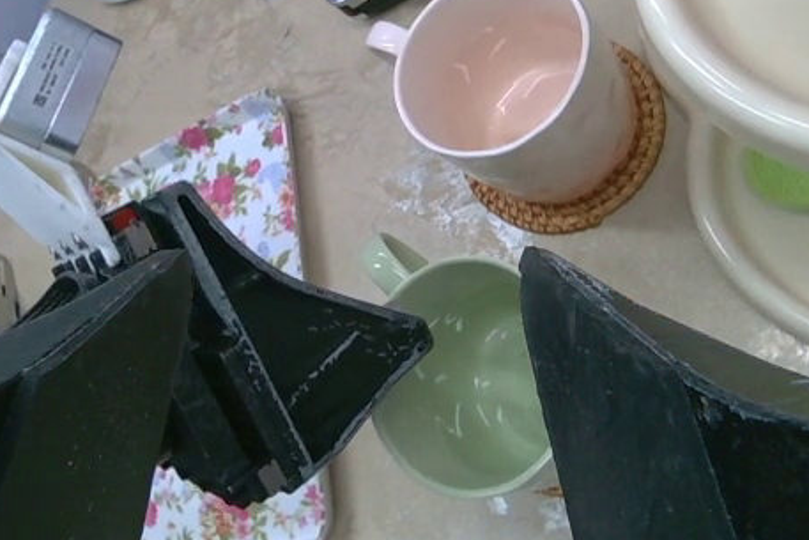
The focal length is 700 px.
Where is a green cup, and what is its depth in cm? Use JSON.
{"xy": [459, 424], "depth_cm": 29.0}
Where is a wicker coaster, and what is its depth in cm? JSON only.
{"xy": [581, 215], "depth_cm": 34.0}
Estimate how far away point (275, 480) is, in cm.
20.2
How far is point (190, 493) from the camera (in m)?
0.439
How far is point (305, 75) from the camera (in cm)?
48.7
